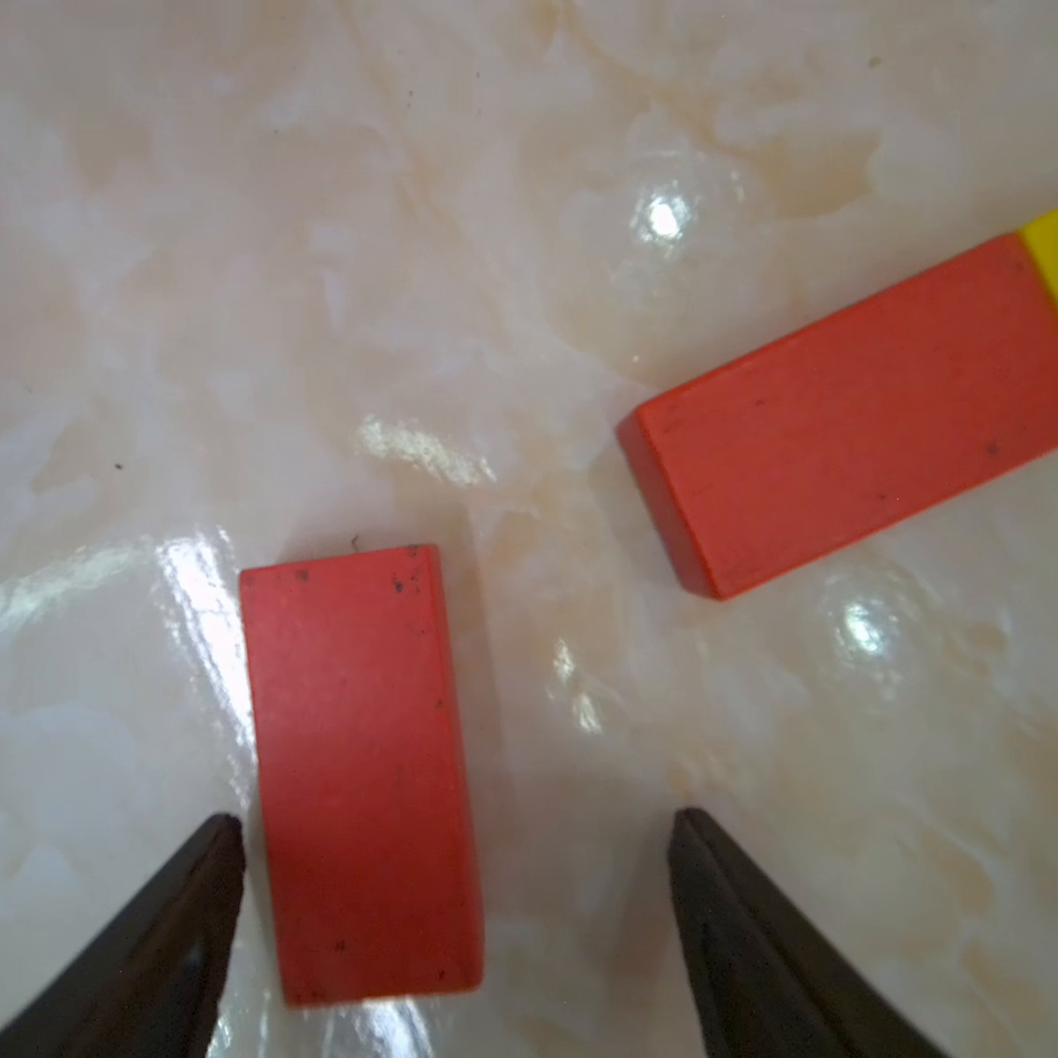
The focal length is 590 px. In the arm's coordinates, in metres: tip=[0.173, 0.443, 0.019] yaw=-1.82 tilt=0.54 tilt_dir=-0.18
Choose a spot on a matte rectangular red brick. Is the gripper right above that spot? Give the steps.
Matte rectangular red brick: at (359, 769)
Spot straight below the gripper: (448, 853)
Error right in the picture ~ -0.013 m
Error up in the picture ~ 0.014 m
Picture right, in the arm's axes = (cos(yaw), sin(yaw)) = (cos(-1.82), sin(-1.82)) = (-0.247, -0.969)
Picture up, in the arm's axes = (-sin(yaw), cos(yaw)) = (0.969, -0.247)
Move = error right * picture right + error up * picture up = -0.013 * (-0.247, -0.969) + 0.014 * (0.969, -0.247) = (0.017, 0.009) m
Goal = tip + move = (0.173, 0.443) + (0.017, 0.009) = (0.190, 0.452) m
Length of the move = sqrt(0.017**2 + 0.009**2) = 0.019 m
Lined up (within 0.02 m)? 0.019 < 0.02, so yes
